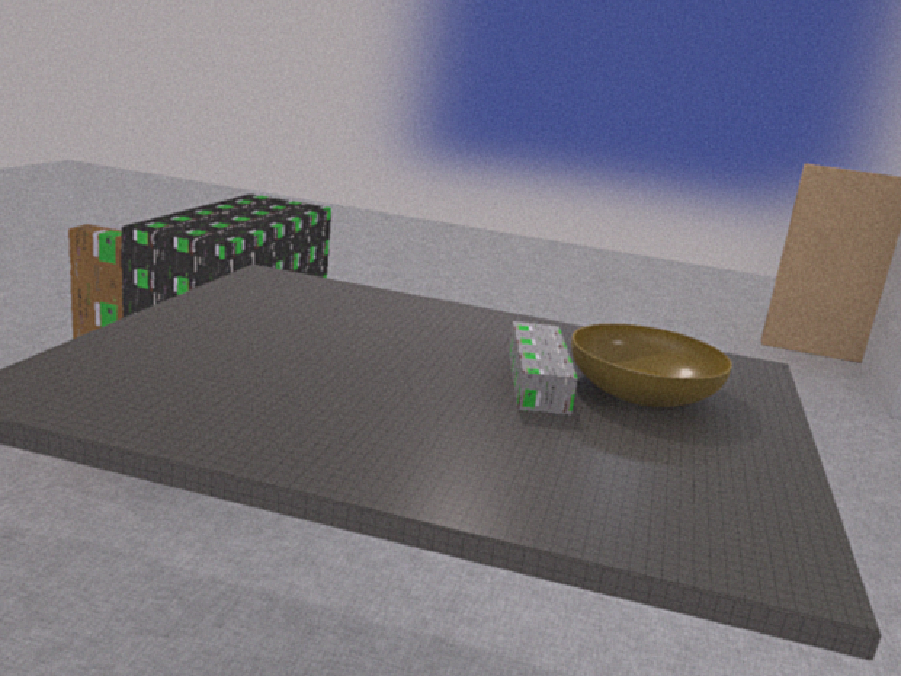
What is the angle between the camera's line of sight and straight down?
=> Around 71°
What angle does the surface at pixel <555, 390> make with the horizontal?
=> Around 90°
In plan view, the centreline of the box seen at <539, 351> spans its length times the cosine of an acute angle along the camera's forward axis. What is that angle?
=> Around 1°
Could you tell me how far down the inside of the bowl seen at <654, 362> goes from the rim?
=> Around 2 inches
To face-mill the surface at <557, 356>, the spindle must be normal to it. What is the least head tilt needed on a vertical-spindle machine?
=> Around 0°
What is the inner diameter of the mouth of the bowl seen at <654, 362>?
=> Around 8 inches
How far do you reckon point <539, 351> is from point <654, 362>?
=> Around 9 inches
